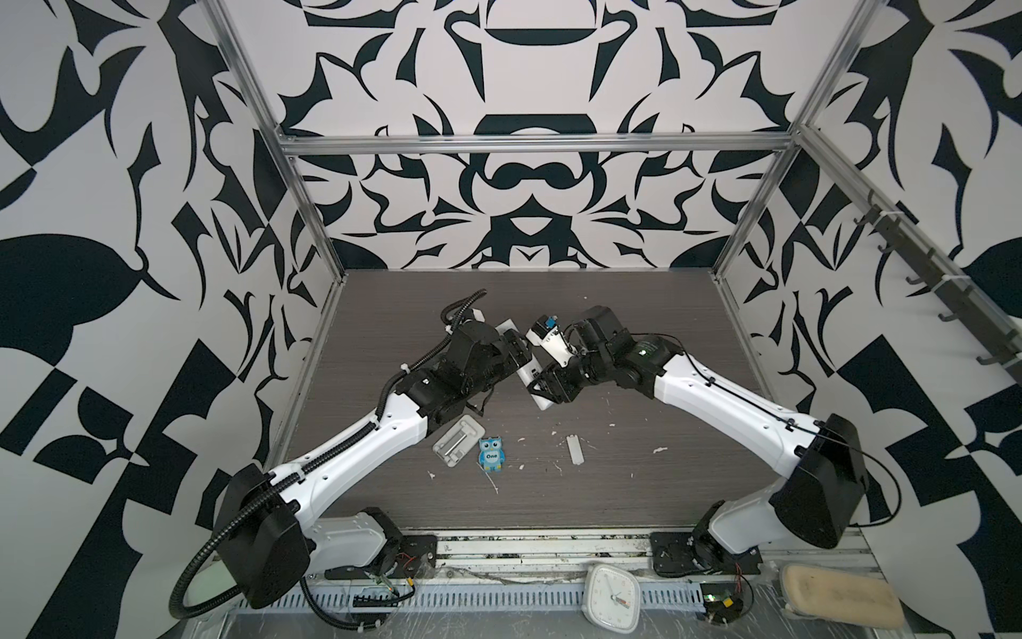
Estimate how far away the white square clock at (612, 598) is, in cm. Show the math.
True span ≈ 9.8 cm
Opposite edges: (584, 594), (641, 603)
Span in pixels = √((641 - 584)² + (603 - 594)²) = 58 px
Focal length ≈ 400 px
Depth = focal length × true span / span in pixels = 400 × 9.8 / 58 = 67.6 cm
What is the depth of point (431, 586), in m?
0.72
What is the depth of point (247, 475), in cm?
42.3
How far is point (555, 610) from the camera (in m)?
0.70
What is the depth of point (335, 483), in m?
0.45
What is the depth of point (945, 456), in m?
0.62
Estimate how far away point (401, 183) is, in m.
1.04
